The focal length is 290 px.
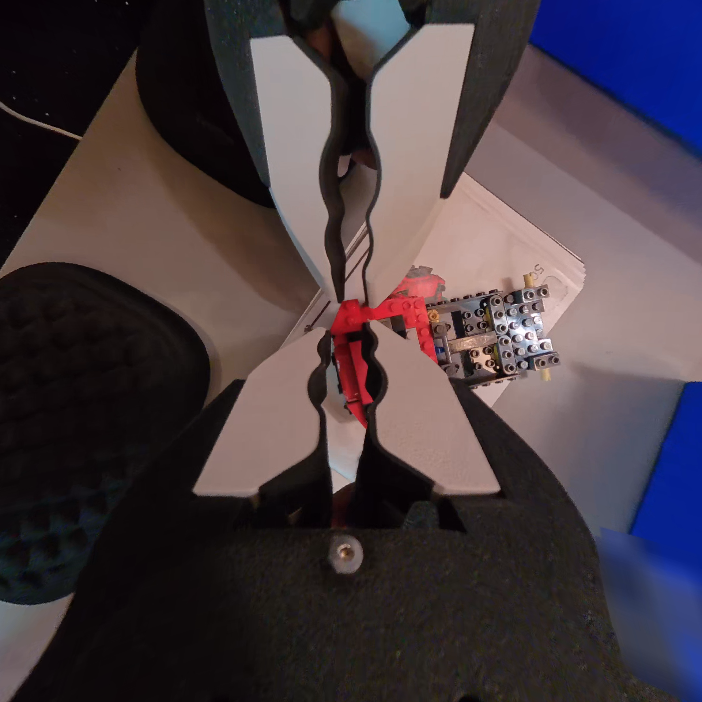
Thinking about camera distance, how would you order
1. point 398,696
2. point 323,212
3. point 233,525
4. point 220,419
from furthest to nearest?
point 323,212 > point 220,419 > point 233,525 > point 398,696

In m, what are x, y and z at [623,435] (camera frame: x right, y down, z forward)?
(0.178, 0.055, 0.192)

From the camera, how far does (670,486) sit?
17.9 cm

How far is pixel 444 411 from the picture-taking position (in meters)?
0.082

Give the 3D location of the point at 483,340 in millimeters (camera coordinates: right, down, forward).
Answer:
(79, -6, 175)

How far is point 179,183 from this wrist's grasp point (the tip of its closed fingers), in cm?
13.6

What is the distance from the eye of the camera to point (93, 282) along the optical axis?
0.520 ft

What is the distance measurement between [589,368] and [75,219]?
0.325 metres

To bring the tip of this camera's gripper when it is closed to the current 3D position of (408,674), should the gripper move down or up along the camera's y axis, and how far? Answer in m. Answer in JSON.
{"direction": "down", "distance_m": 0.052}

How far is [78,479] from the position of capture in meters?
0.157

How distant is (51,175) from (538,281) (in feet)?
0.974

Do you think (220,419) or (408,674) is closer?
(408,674)

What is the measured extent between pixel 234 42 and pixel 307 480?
0.427 ft

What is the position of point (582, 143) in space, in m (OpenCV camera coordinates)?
(0.144, -0.129, 0.183)

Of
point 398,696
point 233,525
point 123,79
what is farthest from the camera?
point 123,79

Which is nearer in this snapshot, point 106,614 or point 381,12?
point 106,614

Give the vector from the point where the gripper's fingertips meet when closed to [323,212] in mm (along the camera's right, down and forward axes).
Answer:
(-9, -43, -32)

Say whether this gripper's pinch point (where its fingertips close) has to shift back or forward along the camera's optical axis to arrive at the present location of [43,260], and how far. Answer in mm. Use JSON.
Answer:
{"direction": "forward", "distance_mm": 26}

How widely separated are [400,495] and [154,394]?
148 millimetres

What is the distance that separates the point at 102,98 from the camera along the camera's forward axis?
6.69 inches

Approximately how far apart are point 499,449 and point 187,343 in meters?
0.162

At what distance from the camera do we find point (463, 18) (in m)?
0.075

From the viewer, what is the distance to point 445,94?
0.084m

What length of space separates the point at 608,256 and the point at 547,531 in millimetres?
205

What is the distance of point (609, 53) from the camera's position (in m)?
0.162

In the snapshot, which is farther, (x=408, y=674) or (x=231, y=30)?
(x=231, y=30)

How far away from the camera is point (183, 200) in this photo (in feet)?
0.566
